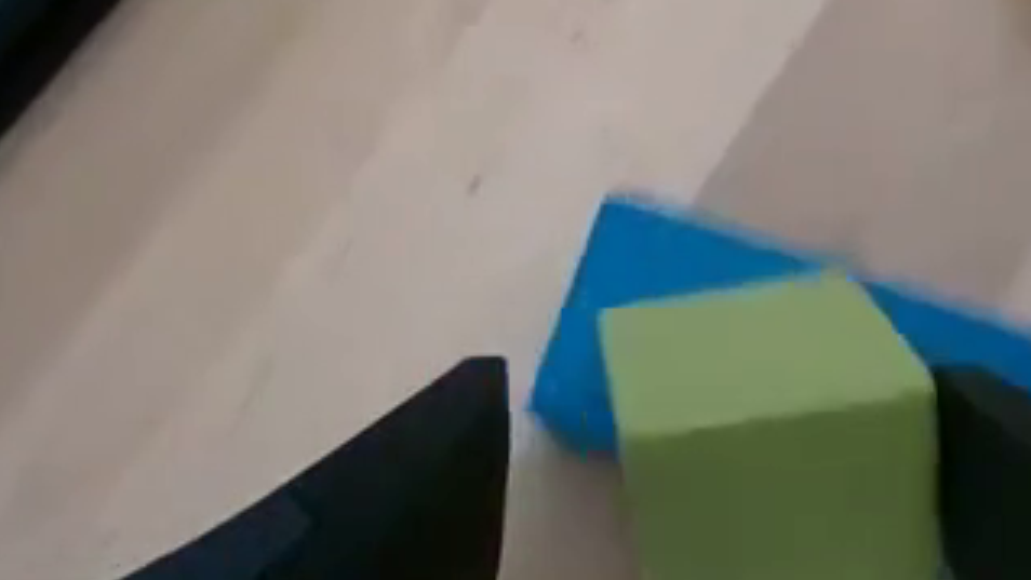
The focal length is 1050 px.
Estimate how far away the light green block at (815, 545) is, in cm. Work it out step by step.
Real span ≈ 2.8 cm
Edges: (644, 572), (936, 527)
Apparent span = √((936 − 644)² + (572 − 527)²) = 295 px
Depth = focal length × real span / apparent span = 1050 × 2.8 / 295 = 10.0 cm
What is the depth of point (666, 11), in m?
0.17
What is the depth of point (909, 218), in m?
0.16
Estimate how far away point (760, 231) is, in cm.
16.0
